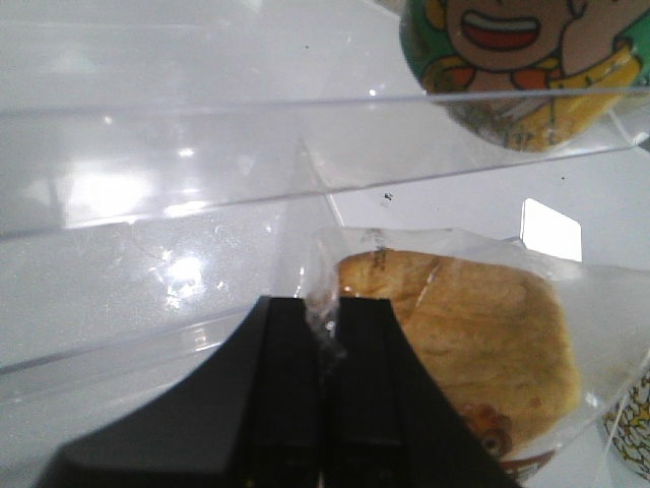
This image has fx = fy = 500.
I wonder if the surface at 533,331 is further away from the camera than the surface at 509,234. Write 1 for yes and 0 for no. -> 0
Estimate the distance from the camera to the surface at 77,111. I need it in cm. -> 31.4
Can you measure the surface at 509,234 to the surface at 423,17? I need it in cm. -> 30.1
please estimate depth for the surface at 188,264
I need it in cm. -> 29.8
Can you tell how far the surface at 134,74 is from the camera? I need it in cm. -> 35.1
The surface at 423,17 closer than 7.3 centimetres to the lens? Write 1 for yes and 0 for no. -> 0
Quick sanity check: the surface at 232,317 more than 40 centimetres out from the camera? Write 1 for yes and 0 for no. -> 0
